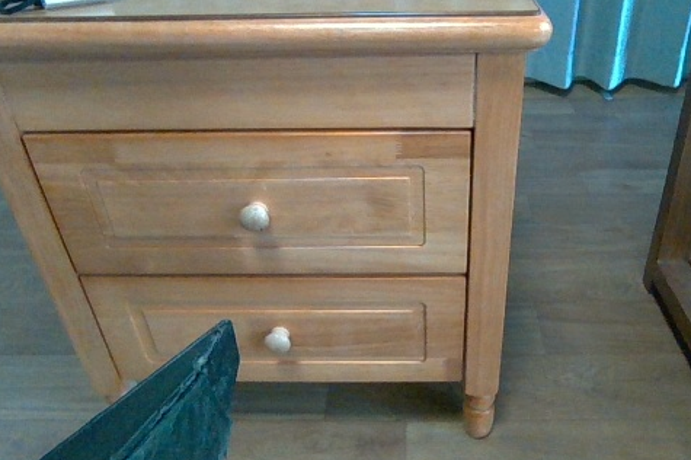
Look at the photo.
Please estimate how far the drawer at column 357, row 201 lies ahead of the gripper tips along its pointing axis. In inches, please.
14.1in.
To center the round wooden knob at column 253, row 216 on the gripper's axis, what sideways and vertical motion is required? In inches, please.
Move 5.8in left and 7.2in down.
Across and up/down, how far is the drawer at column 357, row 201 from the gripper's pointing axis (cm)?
Go 6.3cm left and 17.8cm down.
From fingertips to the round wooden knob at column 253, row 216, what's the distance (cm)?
Estimated at 41.4cm.
